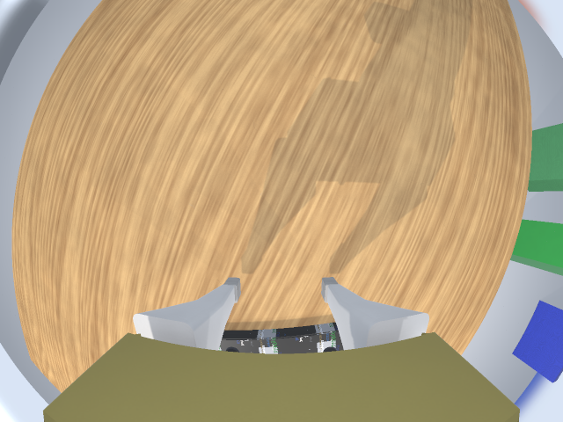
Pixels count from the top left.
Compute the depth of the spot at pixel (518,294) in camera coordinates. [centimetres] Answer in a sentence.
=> The spot at pixel (518,294) has a depth from the camera of 91.3 centimetres.
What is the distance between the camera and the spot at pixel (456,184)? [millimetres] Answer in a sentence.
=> Relative to the camera, the spot at pixel (456,184) sits at a depth of 173 millimetres.
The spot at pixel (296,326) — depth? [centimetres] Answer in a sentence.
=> Measured from the camera, the spot at pixel (296,326) is 18.1 centimetres away.
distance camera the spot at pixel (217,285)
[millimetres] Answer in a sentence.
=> Looking through the camera, the spot at pixel (217,285) is about 179 millimetres away.
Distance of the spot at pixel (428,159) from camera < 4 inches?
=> No.
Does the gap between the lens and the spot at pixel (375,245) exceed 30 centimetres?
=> No.
